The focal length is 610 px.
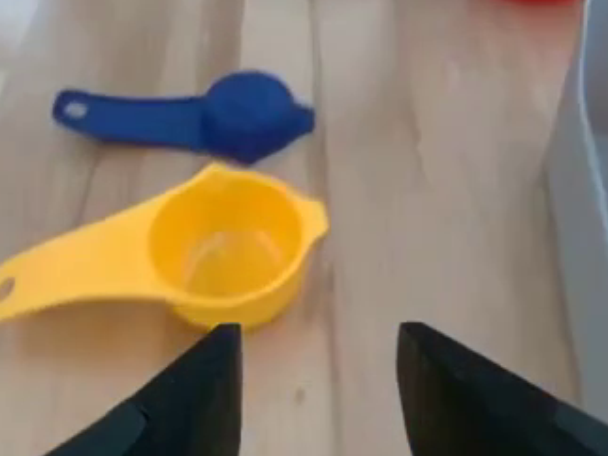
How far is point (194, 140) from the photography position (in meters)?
0.310

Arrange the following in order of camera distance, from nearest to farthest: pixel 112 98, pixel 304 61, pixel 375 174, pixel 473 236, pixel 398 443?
pixel 398 443
pixel 473 236
pixel 375 174
pixel 112 98
pixel 304 61

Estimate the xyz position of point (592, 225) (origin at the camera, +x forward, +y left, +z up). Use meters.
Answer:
(0.213, -0.097, 0.001)

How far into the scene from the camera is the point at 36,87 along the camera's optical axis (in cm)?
34.5

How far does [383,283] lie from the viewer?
0.257m

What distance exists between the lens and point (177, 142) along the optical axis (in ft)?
1.015

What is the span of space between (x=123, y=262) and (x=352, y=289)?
0.308 feet

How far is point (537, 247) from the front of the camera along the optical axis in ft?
0.876

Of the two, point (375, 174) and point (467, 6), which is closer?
point (375, 174)

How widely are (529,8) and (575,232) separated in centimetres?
19.6

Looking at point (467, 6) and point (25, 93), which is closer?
point (25, 93)

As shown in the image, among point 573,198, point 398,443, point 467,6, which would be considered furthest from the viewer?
point 467,6

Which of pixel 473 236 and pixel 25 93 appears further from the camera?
pixel 25 93

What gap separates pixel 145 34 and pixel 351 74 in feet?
0.435

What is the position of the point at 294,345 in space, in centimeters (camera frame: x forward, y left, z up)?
(23.9, 0.4, -4.6)

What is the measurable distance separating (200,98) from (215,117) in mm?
32

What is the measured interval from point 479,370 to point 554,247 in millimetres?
200

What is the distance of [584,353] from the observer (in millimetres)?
217

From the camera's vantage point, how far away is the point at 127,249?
0.229 m

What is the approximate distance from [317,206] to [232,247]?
0.046 metres

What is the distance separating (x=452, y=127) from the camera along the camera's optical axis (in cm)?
31.5

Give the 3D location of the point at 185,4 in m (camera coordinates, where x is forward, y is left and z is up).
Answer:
(0.392, 0.077, 0.144)

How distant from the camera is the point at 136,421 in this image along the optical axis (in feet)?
0.218
